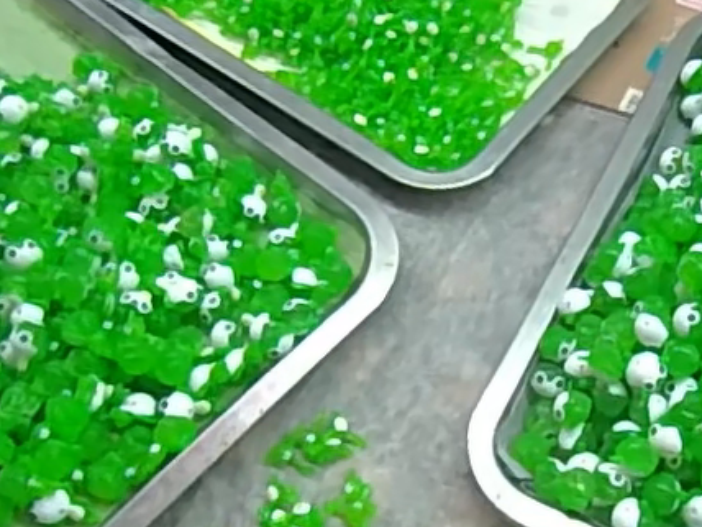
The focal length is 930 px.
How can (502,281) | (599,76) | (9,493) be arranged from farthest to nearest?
1. (599,76)
2. (502,281)
3. (9,493)

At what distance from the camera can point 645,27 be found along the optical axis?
0.501 metres

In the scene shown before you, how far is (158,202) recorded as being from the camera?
463mm

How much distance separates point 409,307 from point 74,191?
17.2cm

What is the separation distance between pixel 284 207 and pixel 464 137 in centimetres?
9.5

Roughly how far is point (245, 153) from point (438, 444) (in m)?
0.176

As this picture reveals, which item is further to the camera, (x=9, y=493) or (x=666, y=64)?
(x=666, y=64)

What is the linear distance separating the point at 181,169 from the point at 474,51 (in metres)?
0.165

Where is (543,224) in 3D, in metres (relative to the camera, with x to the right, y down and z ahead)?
(0.094, -0.019, 0.446)

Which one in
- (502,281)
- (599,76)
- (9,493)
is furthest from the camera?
(599,76)

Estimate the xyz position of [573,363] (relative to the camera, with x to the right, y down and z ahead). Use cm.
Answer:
(9.1, 4.1, 37.4)

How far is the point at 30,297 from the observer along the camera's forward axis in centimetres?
42.2

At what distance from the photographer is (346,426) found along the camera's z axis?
0.399m

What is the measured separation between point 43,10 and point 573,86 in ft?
0.967

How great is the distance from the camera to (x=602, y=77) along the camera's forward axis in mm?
490

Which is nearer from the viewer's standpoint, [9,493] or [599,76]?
[9,493]

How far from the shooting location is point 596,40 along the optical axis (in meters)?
0.486

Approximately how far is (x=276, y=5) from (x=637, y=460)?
12.11 inches

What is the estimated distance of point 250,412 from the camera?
0.392m

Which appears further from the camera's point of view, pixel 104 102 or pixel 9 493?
pixel 104 102

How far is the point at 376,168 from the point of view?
45.8 centimetres

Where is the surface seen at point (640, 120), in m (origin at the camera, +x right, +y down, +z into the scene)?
(0.145, -0.072, 0.452)

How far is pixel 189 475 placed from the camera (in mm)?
381
